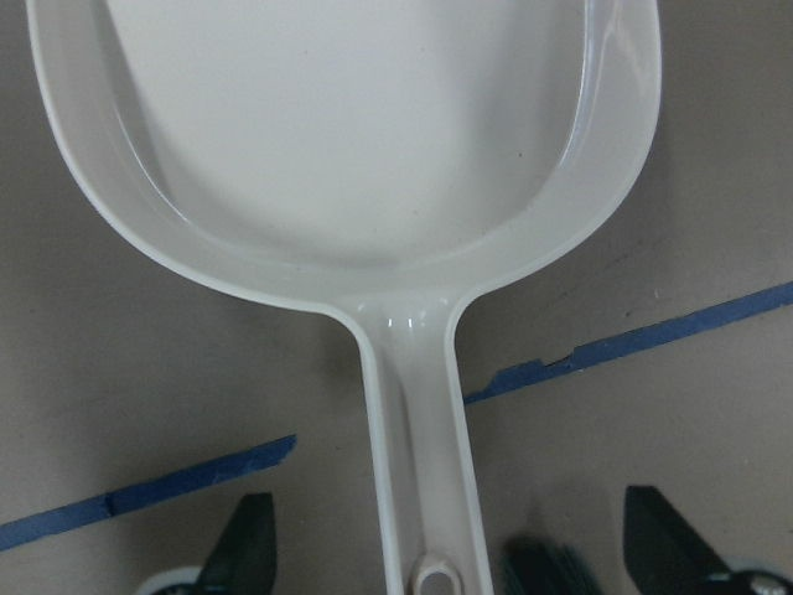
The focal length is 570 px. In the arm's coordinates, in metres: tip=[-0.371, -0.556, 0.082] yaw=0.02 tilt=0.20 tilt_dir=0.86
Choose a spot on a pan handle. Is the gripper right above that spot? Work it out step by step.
Pan handle: pixel (428, 502)
Where the gripper would land: (436, 493)
Gap right in the picture ~ -0.003 m
Gap up in the picture ~ -0.003 m
Picture right, in the arm's axes = (cos(yaw), sin(yaw)) = (cos(0.02), sin(0.02)) = (1.000, 0.020)
Picture up, in the arm's axes = (-sin(yaw), cos(yaw)) = (-0.020, 1.000)
Move = gap right * picture right + gap up * picture up = -0.003 * (1.000, 0.020) + (-0.003) * (-0.020, 1.000) = (-0.003, -0.003) m
New position = tip + move = (-0.371, -0.556) + (-0.003, -0.003) = (-0.374, -0.559) m
Length of the move = sqrt((-0.003)**2 + (-0.003)**2) = 0.004 m
Lined up (within 0.02 m)? 0.004 < 0.02, so yes
